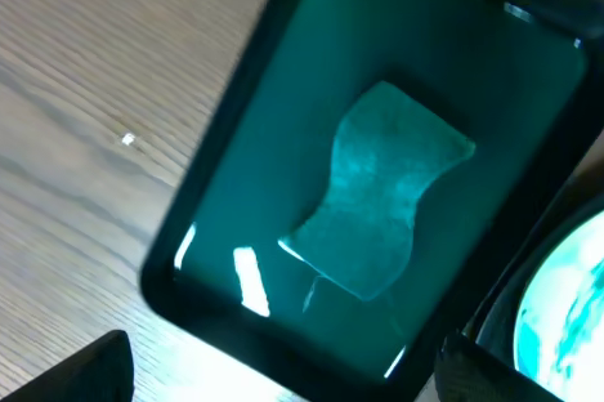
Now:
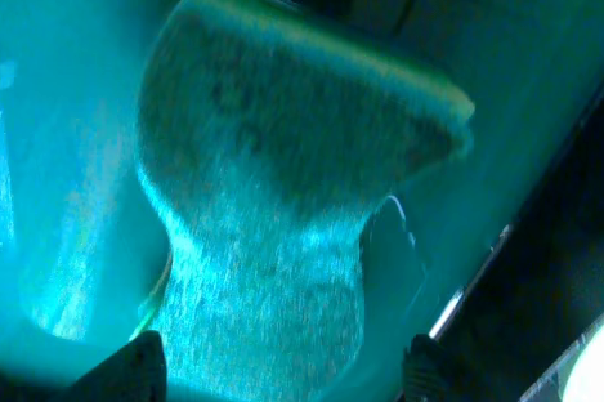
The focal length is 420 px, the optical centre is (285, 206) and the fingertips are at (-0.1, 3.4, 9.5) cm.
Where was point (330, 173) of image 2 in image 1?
[415, 155]
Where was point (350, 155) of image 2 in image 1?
[425, 149]
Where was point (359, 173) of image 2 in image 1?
[428, 158]
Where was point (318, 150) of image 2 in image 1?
[414, 143]
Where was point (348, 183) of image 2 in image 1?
[422, 162]
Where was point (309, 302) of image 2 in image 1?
[388, 225]
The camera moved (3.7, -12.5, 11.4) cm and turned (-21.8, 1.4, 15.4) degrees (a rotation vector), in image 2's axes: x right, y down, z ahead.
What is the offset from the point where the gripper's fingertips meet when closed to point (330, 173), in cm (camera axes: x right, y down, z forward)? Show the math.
In image 1: (415, 155)
Lens distortion: small
Corrected for the turn = (415, 155) rotated by (21.8, -1.4, -15.4) degrees = (378, -60)
Shift in y = -60 − 173 = -233 px
Pixels from centre = -60 − 206 = -266 px
Depth = (focal length × move down − pixels from centre × move ahead) / shift = (420 × (-12.5) − (-266) × 11.4) / (-233) = (-5250 − (-3032.4)) / (-233) = -2217.6 / (-233) = 9.5 cm
Right of the camera = (x − centre x) × depth / focal length = (330 − 285) × 9.5 / 420 = 1.0 cm
Down from the camera = (y − centre y) × depth / focal length = (173 − 206) × 9.5 / 420 = -0.7 cm
From the fingertips = (right, down, depth) − fingertips = (1.0, -0.7, 9.5) − (-0.1, 3.4, 9.5) = (1.1, -4.1, 0.0) cm
Would closing now pinch that exact spot? no
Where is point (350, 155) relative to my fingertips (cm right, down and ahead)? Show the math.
In image 1: (425, 149)
Lens distortion: small
Corrected for the turn = (425, 149) rotated by (21.8, -1.4, -15.4) degrees = (388, -71)
Shift in y = -71 − 155 = -226 px
Pixels from centre = -71 − 206 = -277 px
Depth = (focal length × move down − pixels from centre × move ahead) / shift = (420 × (-12.5) − (-277) × 11.4) / (-226) = (-5250 − (-3157.8)) / (-226) = -2092.2 / (-226) = 9.3 cm
Right of the camera = (x − centre x) × depth / focal length = (350 − 285) × 9.3 / 420 = 1.4 cm
Down from the camera = (y − centre y) × depth / focal length = (155 − 206) × 9.3 / 420 = -1.1 cm
From the fingertips = (right, down, depth) − fingertips = (1.4, -1.1, 9.3) − (-0.1, 3.4, 9.5) = (1.5, -4.5, -0.2) cm
Would closing now pinch that exact spot? no
